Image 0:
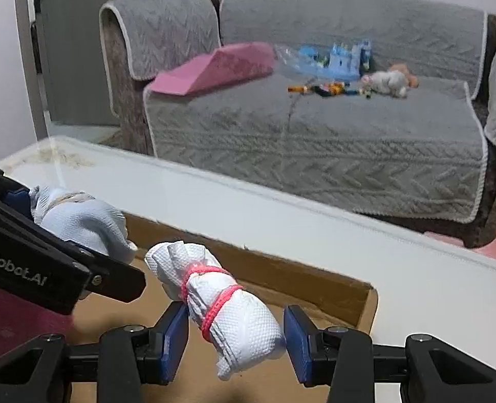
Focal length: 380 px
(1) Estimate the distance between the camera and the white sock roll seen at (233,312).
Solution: Approximately 0.127 meters.
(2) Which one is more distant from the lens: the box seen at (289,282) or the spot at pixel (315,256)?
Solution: The spot at pixel (315,256).
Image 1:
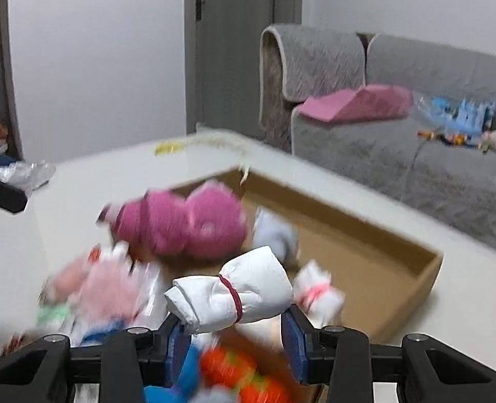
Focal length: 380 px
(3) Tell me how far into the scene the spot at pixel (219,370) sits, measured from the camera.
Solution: Approximately 0.257 meters.
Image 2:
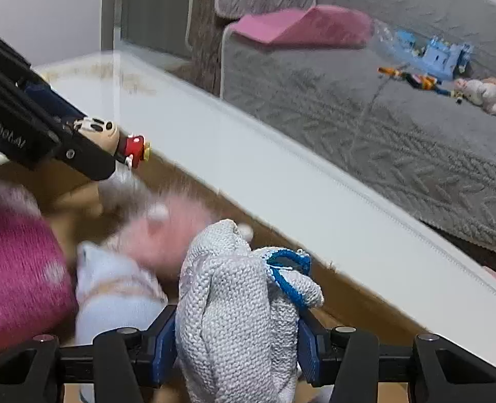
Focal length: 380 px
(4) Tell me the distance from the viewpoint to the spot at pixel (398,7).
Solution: Approximately 1.281 meters.
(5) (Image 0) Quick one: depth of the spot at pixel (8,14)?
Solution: Approximately 1.253 meters.
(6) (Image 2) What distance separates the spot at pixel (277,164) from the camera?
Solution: Approximately 0.381 meters.
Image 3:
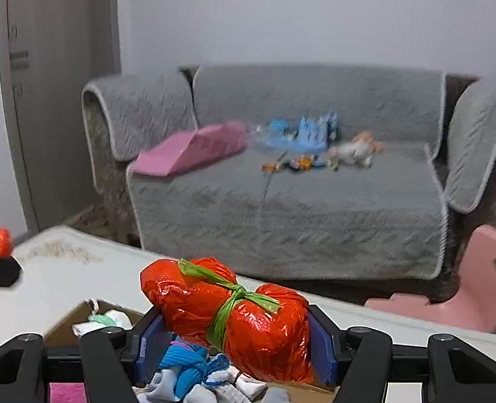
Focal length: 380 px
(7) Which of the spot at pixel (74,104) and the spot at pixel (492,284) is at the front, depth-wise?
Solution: The spot at pixel (492,284).
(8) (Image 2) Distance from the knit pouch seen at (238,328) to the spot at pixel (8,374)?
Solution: Approximately 0.066 meters.
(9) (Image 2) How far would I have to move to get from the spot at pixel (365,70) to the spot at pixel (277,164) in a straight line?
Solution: Approximately 0.813 meters.
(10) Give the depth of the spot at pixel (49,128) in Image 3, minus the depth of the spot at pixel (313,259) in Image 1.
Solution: 1.333 meters.
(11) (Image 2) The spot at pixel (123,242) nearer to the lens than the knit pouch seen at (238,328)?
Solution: No.
